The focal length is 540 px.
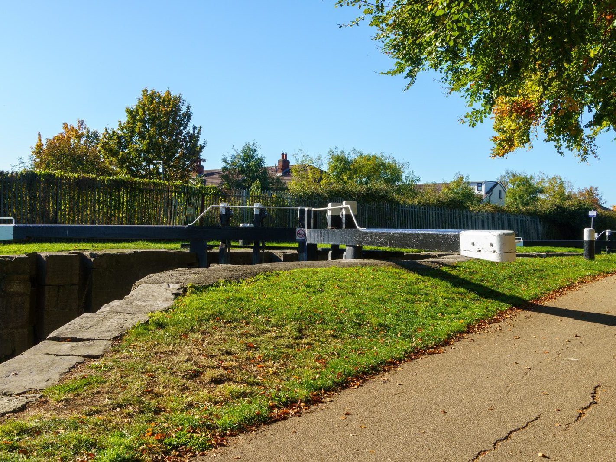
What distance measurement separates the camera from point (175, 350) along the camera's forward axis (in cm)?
539

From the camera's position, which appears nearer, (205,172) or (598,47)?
(598,47)

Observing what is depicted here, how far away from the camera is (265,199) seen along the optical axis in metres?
21.6

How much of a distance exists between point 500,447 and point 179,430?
2277 mm

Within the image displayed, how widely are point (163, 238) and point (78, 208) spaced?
611cm

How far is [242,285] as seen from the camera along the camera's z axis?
798 centimetres

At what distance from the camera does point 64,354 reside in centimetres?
516

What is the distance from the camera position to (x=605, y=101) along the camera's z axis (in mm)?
14141

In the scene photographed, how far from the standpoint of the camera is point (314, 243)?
1293cm

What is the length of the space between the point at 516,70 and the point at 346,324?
8.67 m

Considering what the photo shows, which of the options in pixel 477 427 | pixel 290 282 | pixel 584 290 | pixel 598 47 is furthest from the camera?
pixel 598 47

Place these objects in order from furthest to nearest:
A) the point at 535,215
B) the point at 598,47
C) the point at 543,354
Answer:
the point at 535,215 > the point at 598,47 > the point at 543,354

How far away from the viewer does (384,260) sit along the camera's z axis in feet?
36.7

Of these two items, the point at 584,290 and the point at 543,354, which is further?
the point at 584,290

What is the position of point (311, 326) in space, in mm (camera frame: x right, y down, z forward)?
(40, 1161, 6543)

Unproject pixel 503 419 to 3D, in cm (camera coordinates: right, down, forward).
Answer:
(154, 148, 423)

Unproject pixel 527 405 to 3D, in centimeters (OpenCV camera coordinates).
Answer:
(186, 147, 454)

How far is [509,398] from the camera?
185 inches

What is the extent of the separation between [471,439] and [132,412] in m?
2.53

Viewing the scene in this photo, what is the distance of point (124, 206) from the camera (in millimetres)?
17812

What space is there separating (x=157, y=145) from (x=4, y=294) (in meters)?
28.6

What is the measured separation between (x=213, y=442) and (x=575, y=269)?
41.5 feet

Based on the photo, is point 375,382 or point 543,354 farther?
point 543,354
